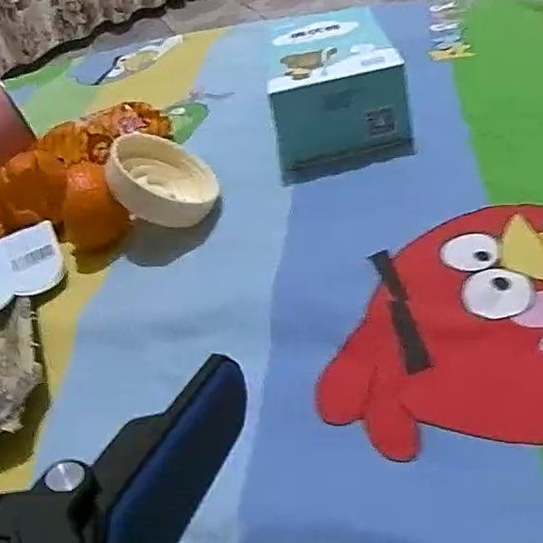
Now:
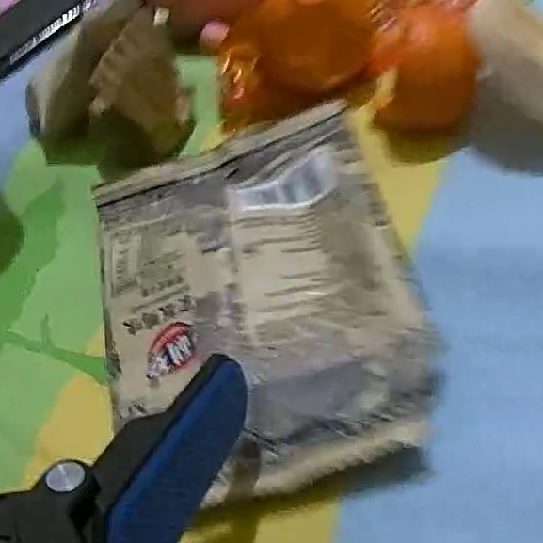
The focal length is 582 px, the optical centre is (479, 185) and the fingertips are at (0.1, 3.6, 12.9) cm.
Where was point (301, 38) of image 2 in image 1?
[19, 197]
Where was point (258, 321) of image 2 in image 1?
out of view
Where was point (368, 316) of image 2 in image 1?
[12, 369]
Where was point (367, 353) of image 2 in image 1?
[8, 389]
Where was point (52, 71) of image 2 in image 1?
out of view
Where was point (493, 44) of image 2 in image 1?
[115, 182]
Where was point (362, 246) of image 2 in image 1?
[18, 330]
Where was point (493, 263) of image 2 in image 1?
[120, 327]
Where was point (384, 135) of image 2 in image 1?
[76, 257]
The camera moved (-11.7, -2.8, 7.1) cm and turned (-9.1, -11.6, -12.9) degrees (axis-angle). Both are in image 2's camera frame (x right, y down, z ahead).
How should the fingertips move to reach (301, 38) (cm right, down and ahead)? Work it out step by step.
Same point in image 1: (19, 197)
Lens distortion: too large to triangulate
Depth ~ 20.2 cm
Right of the camera ~ -6.5 cm
Down from the camera ~ -5.4 cm
From the fingertips = (right, down, depth) - fingertips = (-6.5, -5.4, 20.2) - (0.1, 3.6, 12.9) = (-6.6, -9.0, 7.3) cm
Would closing now pinch that exact spot? no
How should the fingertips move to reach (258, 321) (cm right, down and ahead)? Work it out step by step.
Same point in image 1: out of view, so can't triangulate
Depth ~ 14.0 cm
Right of the camera ~ -5.7 cm
Down from the camera ~ 3.5 cm
From the fingertips = (right, down, depth) - fingertips = (-5.7, 3.5, 14.0) - (0.1, 3.6, 12.9) = (-5.8, -0.1, 1.1) cm
Would closing now pinch that exact spot? no
